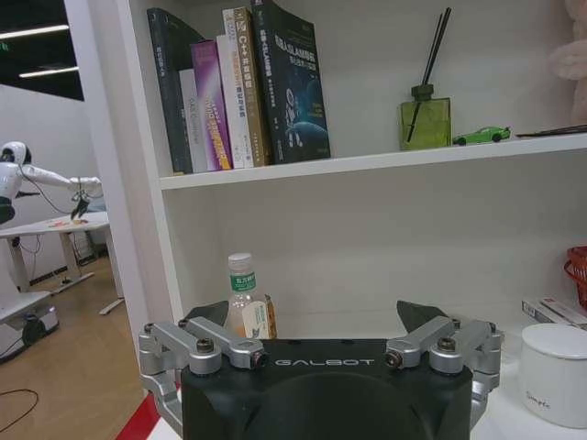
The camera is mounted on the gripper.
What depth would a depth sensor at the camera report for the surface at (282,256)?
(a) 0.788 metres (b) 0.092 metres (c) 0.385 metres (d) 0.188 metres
a

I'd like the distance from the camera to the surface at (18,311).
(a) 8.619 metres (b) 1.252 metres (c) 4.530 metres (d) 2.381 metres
d

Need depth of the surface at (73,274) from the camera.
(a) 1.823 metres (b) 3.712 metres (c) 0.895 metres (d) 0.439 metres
b

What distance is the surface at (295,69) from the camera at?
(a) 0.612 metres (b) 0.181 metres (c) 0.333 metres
a

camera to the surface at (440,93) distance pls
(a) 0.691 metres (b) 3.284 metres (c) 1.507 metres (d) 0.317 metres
a

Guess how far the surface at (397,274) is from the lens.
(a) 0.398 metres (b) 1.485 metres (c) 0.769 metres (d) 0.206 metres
c

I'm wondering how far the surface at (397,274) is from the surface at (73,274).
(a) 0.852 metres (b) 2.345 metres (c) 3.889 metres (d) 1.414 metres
c

